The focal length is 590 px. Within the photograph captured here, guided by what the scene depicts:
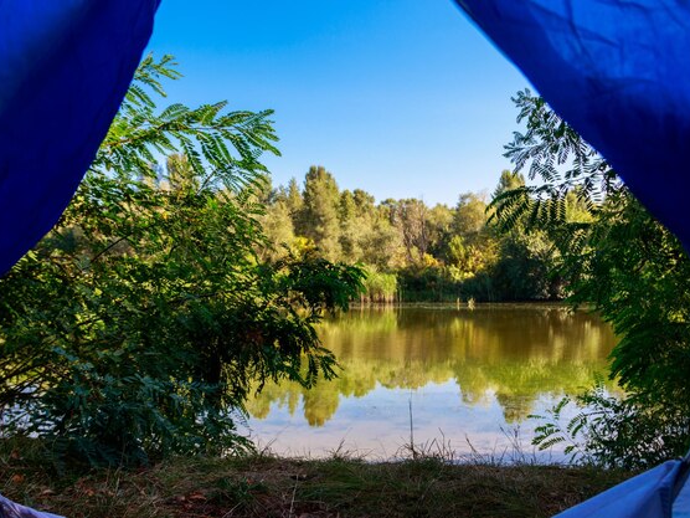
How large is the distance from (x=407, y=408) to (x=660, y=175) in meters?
6.35

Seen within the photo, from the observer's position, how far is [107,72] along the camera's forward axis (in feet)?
3.52

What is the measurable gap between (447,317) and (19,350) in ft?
55.7

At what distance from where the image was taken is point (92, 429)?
2.42 m

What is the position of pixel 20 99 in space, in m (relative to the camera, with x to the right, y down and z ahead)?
(-0.55, -0.27, 0.98)

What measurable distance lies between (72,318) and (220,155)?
1154mm

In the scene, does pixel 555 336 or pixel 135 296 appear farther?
pixel 555 336

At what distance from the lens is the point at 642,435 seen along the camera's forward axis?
301 centimetres

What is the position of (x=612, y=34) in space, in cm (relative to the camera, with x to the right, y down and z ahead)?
(40, -34, 89)

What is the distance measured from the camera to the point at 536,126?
247 cm

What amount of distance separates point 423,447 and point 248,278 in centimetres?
154

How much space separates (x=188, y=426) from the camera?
2807 mm

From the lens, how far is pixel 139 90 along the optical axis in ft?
10.4

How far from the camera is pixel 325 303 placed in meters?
4.10

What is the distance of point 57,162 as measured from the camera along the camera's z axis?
3.64 ft

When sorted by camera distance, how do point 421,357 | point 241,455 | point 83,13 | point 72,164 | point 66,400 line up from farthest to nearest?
point 421,357 → point 241,455 → point 66,400 → point 72,164 → point 83,13

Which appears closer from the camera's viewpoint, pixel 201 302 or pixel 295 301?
pixel 201 302

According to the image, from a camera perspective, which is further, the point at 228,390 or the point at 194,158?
the point at 228,390

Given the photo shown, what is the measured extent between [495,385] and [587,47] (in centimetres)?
785

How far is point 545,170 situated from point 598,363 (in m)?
7.92

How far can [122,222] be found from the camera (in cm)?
306

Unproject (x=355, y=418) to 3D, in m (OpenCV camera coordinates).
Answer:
(0.11, 1.74, 6.46)

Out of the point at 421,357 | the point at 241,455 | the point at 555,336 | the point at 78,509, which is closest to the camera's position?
the point at 78,509
